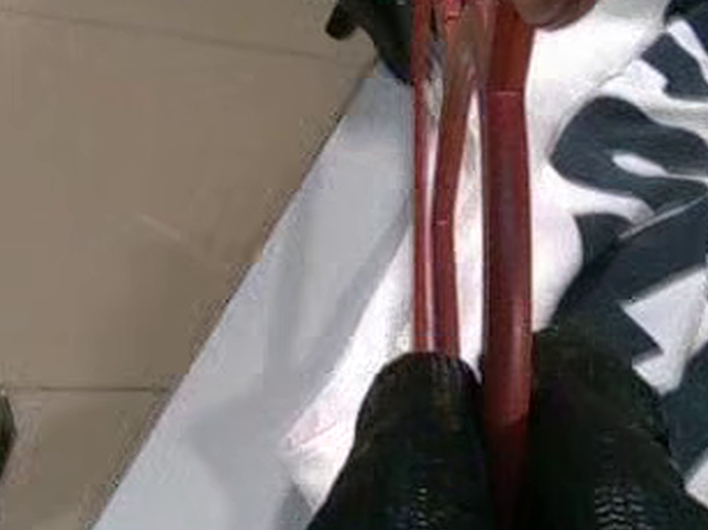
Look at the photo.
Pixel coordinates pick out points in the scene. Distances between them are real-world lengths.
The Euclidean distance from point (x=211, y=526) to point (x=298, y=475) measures 2 centimeters.
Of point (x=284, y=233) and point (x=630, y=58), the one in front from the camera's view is point (x=284, y=233).
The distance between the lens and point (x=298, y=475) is 21 centimeters.
